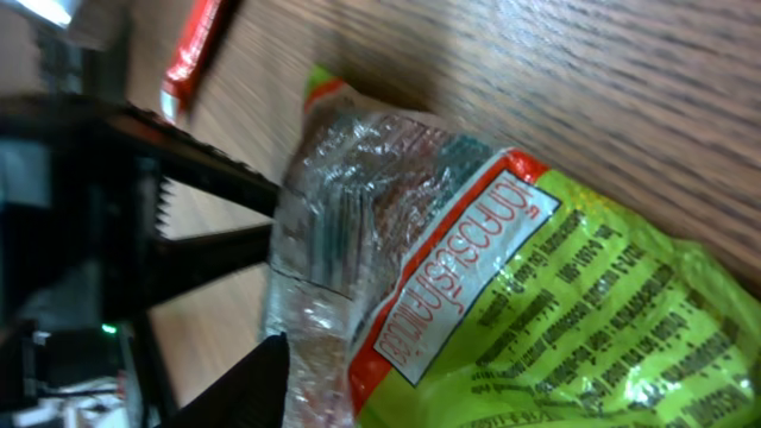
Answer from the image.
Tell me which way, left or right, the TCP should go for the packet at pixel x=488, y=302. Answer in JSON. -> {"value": "right"}
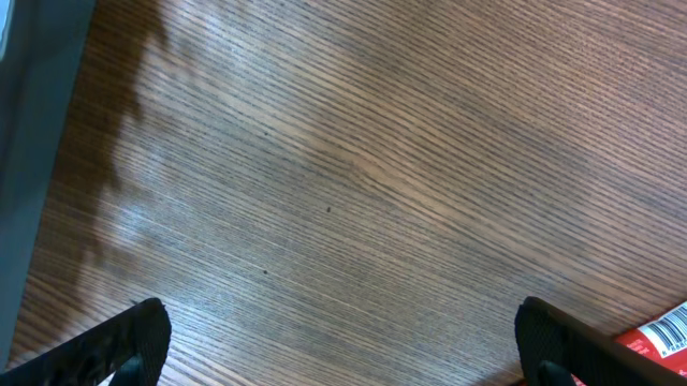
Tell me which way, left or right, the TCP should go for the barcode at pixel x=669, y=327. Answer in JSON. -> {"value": "right"}
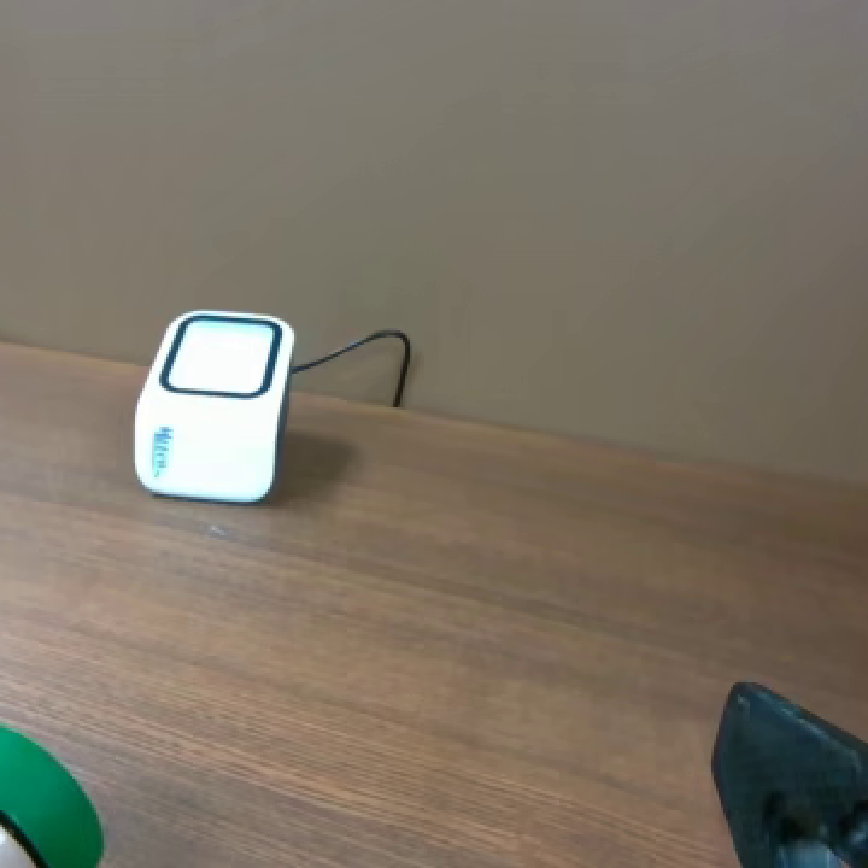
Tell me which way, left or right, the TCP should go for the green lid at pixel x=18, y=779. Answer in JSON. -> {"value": "left"}
